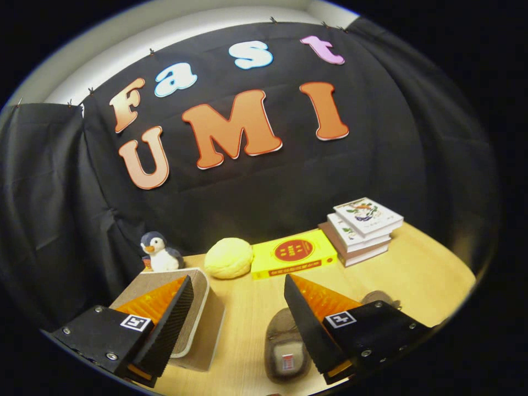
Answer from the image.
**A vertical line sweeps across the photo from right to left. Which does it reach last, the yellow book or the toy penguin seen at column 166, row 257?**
the toy penguin

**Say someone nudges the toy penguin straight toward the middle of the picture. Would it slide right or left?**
right

